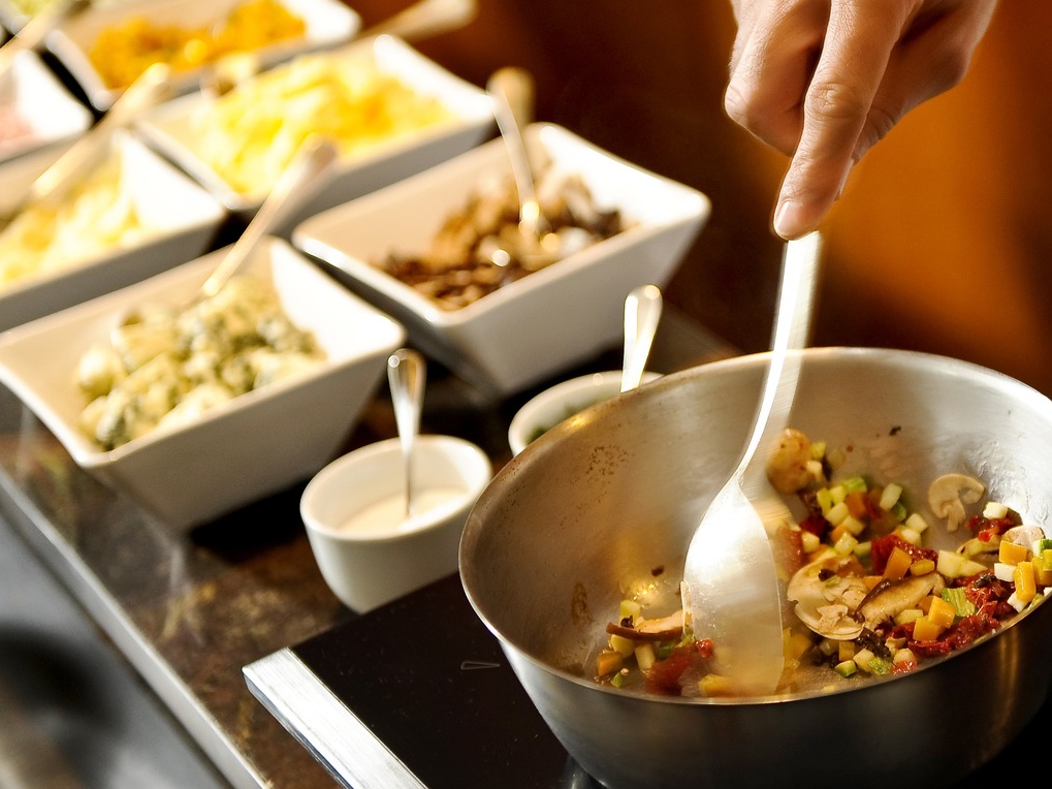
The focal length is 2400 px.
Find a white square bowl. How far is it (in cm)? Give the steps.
Position in the image: (231, 429)
Edge pixels: (25, 404), (379, 379)
Size in the image = sqrt((379 - 25)^2 + (404 - 379)^2) = 355 px
Real size ≈ 15.9 cm
Distance = focal length * real size / size in the image = 2400 * 15.9 / 355 = 107.5 cm
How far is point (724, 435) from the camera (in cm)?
87.4
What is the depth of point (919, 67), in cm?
91.7
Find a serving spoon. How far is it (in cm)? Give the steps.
Position in the image: (755, 509)
Edge pixels: (730, 685), (800, 240)
Size in the image = sqrt((800 - 730)^2 + (685 - 240)^2) = 450 px
Real size ≈ 15.2 cm
Distance = focal length * real size / size in the image = 2400 * 15.2 / 450 = 81.1 cm
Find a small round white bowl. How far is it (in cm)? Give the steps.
Position in the image: (407, 544)
Edge pixels: (321, 571), (482, 449)
Size in the image = sqrt((482 - 321)^2 + (571 - 449)^2) = 202 px
Real size ≈ 8.3 cm
Distance = focal length * real size / size in the image = 2400 * 8.3 / 202 = 98.6 cm
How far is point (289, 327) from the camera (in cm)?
114.6
